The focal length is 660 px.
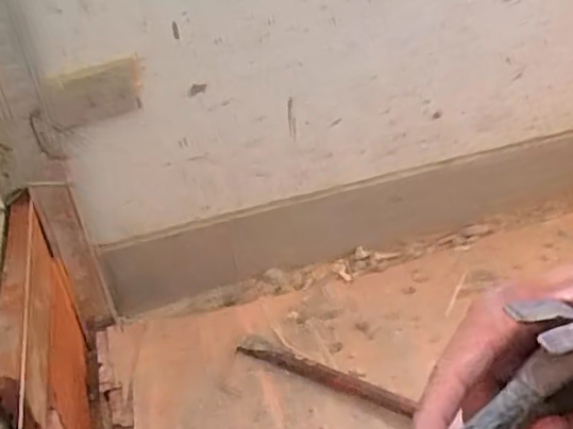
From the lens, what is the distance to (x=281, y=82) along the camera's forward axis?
598 millimetres

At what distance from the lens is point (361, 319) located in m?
0.660

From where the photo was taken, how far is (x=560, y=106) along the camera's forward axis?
2.328ft

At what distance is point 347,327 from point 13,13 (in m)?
0.408

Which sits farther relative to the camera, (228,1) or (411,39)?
(411,39)

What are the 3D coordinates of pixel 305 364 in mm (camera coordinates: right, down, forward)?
(17, 137, 605)

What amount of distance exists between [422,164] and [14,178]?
1.324 feet

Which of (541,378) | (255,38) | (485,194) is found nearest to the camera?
(541,378)

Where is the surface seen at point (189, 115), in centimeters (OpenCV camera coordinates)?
(-8.7, -8.9, 58.8)

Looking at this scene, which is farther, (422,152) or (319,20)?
(422,152)

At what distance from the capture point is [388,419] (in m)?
0.563

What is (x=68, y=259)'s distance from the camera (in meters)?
0.611

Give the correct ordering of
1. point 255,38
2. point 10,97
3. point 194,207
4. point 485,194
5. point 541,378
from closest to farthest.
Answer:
point 541,378 < point 10,97 < point 255,38 < point 194,207 < point 485,194

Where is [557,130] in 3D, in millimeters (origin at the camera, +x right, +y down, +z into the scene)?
(292, -91, 725)

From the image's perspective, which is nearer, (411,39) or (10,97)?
(10,97)

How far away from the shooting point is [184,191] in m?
0.635

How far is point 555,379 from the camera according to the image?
304 millimetres

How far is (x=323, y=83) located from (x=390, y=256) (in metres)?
0.224

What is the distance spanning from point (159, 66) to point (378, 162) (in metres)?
0.252

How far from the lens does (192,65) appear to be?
562 millimetres

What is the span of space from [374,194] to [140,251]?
0.252 meters

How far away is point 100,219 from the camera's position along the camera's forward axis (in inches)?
24.00

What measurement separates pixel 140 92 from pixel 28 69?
0.309 feet
